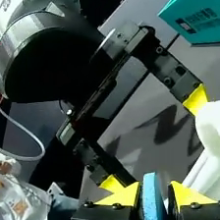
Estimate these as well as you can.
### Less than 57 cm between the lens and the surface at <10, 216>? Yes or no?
no

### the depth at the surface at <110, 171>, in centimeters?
17.9 cm

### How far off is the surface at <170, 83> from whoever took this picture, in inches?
5.7 in

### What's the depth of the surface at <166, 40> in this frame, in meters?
2.434 m

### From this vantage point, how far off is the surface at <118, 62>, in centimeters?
16.6 cm

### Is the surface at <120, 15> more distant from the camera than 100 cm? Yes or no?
yes

